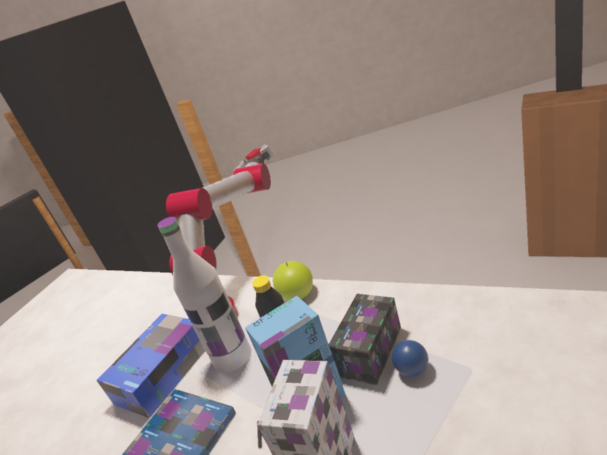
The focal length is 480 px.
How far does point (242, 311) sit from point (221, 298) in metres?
0.206

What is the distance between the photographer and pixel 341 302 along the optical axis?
95.0 cm

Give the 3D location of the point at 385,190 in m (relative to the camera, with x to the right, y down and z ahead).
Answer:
(0.484, -0.219, 2.876)

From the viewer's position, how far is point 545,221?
6.323 feet

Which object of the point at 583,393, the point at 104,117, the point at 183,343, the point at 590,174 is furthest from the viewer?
the point at 104,117

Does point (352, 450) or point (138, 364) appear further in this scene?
point (138, 364)

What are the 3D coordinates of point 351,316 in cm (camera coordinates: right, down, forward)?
(8.0, 14.8, 80.1)

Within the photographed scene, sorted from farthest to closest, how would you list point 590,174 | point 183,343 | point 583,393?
point 590,174
point 183,343
point 583,393

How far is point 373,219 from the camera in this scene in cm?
263.7

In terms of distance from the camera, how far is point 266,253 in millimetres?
2641

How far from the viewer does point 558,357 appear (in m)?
0.713

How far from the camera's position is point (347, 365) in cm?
76.4

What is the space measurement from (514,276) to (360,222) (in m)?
0.899

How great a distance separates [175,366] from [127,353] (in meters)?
0.096

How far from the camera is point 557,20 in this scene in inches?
64.32

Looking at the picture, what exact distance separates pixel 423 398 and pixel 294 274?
346 mm

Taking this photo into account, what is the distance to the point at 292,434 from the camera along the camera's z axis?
0.548 meters

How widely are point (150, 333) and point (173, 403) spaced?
155 millimetres

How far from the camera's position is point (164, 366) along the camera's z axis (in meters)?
0.853

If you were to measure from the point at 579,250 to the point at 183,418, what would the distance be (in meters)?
1.754

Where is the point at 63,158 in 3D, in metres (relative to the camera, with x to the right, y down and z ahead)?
(-1.063, -0.307, 2.144)

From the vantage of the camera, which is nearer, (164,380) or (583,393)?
(583,393)

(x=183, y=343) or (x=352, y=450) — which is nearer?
(x=352, y=450)
